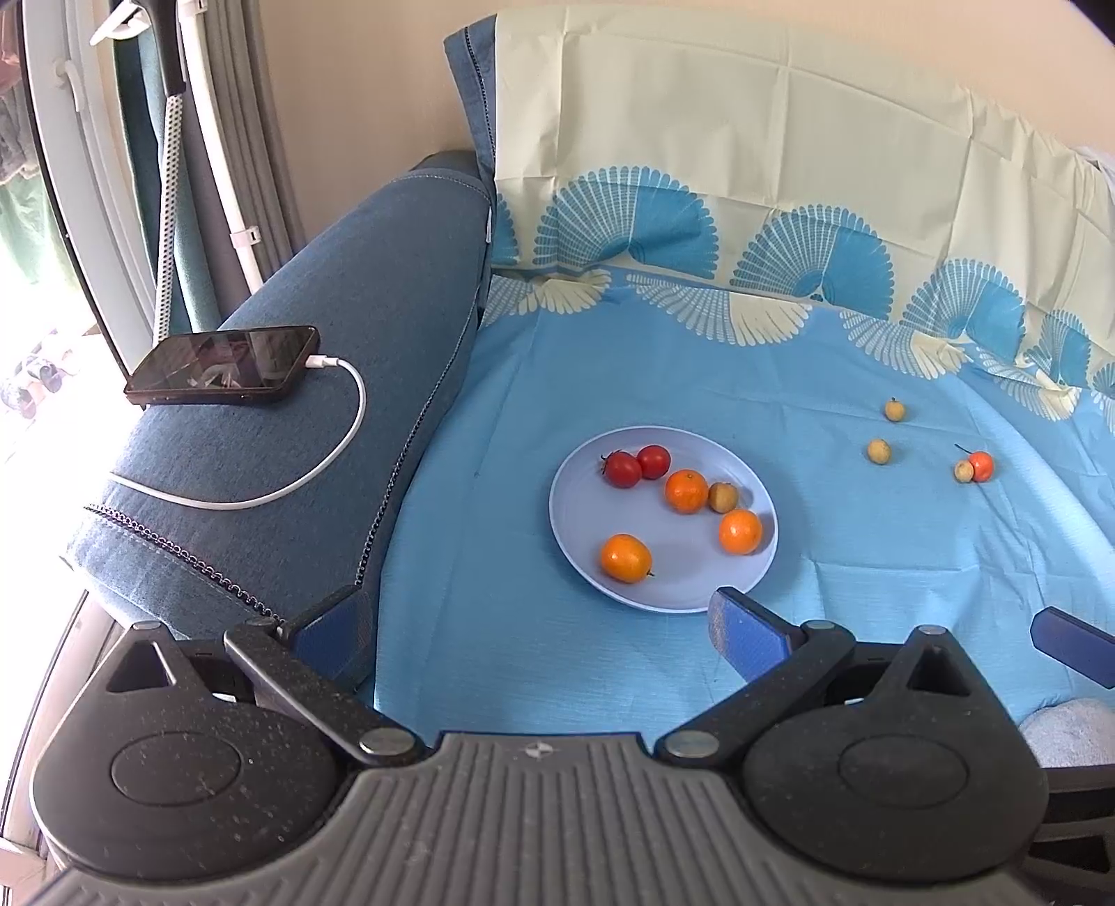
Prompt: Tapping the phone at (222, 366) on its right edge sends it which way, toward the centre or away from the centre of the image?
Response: Away from the centre

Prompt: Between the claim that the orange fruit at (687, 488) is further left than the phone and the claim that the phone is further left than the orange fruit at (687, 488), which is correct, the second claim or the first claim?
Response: The second claim

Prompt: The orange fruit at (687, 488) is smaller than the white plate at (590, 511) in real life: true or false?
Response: True

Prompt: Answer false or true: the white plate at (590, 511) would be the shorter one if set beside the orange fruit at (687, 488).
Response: False

